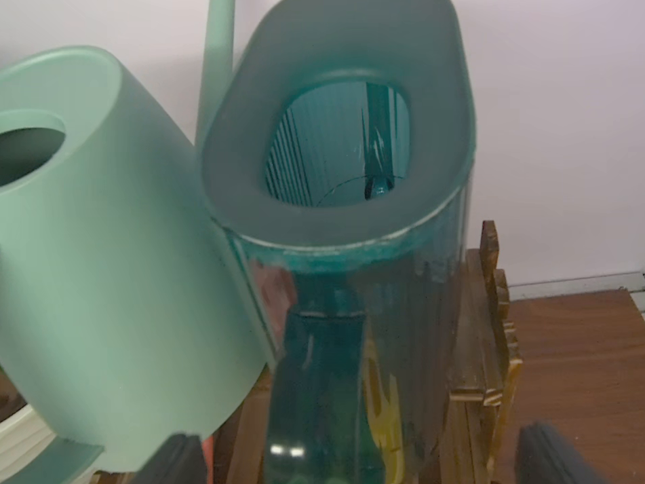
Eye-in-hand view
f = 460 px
Can you see whether point 182,321 or point 74,5 is farther from the camera?
Answer: point 74,5
Identify whichever of point 570,220 and point 1,125 lies farther from the camera.
Answer: point 570,220
Okay, point 448,153 versus point 581,196: which one's closer to the camera?
Answer: point 448,153
At what distance from the camera does point 538,293 appear (millimeters)?
Answer: 610
dist point 74,5 to point 1,125 (millimeters)?
Answer: 217
Any idea how far point 581,196 is from point 538,293 (millimeters)?
Answer: 146
